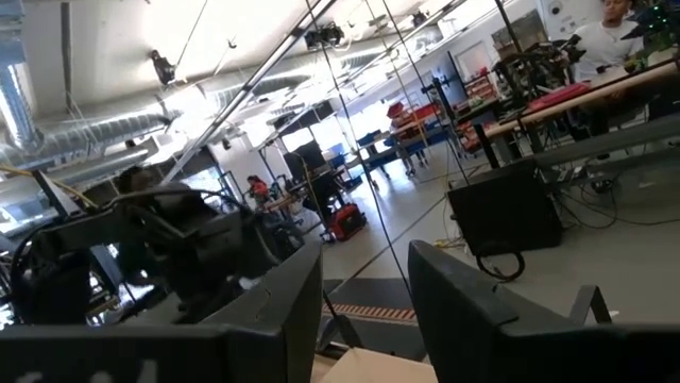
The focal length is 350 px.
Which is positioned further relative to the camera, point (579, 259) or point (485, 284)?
point (579, 259)

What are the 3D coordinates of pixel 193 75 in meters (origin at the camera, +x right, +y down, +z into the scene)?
(-1.921, -1.571, 4.616)

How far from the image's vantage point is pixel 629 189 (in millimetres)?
2521

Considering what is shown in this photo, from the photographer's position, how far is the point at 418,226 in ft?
13.104

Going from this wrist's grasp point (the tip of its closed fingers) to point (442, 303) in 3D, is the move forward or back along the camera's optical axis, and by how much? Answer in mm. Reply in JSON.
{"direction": "back", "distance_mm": 27}

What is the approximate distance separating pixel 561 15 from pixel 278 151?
12.900ft

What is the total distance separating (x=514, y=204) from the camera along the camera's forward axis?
7.709 ft

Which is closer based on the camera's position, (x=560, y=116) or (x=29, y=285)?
(x=29, y=285)

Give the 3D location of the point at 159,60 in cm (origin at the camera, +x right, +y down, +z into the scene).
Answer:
(-200.4, -149.4, 388.7)

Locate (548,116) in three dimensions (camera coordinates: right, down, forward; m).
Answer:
(1.368, -0.494, 2.235)

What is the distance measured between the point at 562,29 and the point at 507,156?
1426mm

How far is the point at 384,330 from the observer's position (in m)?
2.310

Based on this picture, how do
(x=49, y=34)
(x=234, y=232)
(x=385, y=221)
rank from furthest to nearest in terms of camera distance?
(x=385, y=221)
(x=49, y=34)
(x=234, y=232)

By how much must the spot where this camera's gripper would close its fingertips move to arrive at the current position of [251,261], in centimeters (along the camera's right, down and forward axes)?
(-10.1, 5.3, 25.5)

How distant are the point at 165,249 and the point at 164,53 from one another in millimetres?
4237

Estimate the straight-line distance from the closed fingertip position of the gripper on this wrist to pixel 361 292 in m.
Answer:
3.051

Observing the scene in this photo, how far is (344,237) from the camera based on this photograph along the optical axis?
4889mm

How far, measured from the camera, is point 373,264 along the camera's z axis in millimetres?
3538

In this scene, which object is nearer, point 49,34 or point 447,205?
point 49,34

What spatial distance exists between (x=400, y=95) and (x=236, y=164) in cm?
280.4

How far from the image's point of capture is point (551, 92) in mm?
2565

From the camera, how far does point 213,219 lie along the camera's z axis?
1.265 feet

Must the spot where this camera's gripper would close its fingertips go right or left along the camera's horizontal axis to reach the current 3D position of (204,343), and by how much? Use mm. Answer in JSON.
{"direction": "left", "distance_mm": 24}

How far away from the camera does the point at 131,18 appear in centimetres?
315.2

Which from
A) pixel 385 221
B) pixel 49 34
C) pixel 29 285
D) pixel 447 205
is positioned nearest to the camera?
pixel 29 285

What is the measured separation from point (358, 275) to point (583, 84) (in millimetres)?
2393

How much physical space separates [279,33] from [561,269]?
4119mm
